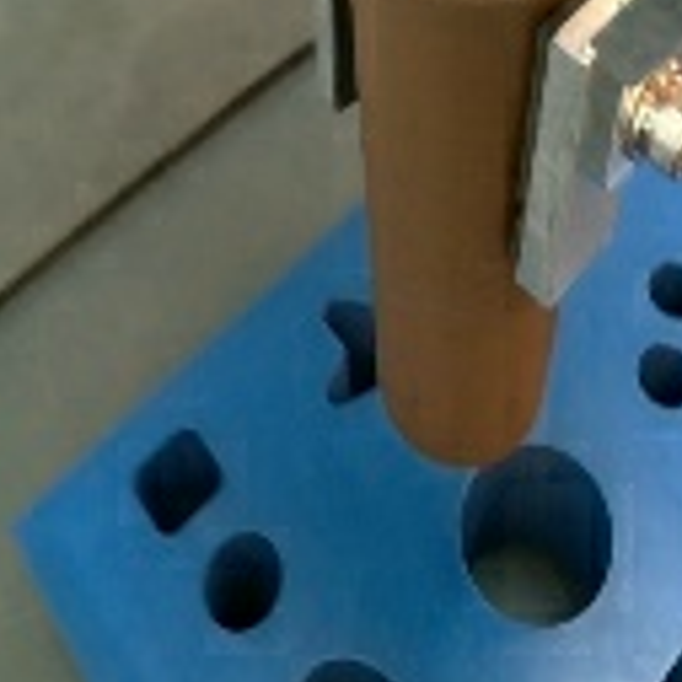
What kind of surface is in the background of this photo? It is a plain greyish-beige surface with a dark line running across it.
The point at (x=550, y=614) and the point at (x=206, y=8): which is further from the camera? the point at (x=206, y=8)
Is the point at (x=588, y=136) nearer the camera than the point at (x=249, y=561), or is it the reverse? the point at (x=588, y=136)
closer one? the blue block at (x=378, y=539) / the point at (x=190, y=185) the blue block at (x=378, y=539)
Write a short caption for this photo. Gripper holding a peg over a blue board with holes
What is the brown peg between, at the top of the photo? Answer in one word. Jaws
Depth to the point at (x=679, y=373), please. about 263mm
